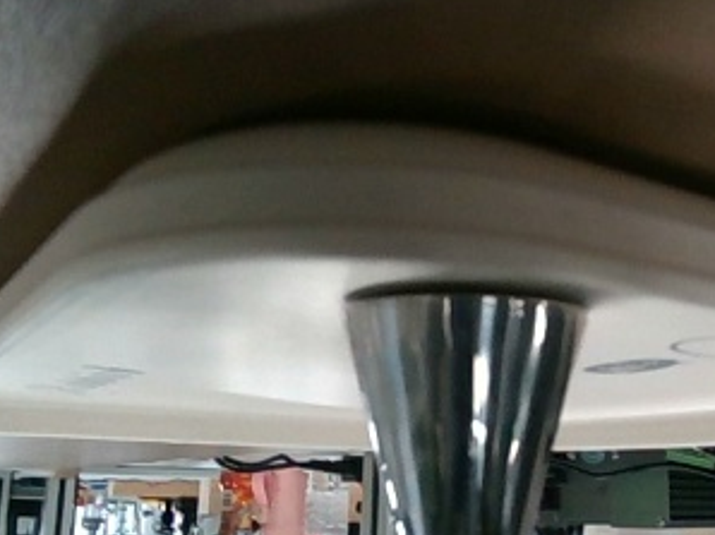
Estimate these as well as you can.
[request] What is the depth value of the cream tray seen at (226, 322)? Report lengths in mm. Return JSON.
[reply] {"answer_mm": 172}
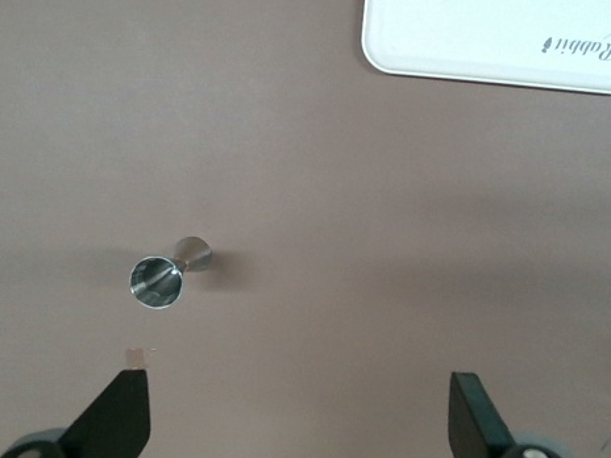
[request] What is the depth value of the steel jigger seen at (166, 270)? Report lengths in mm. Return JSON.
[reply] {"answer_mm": 485}
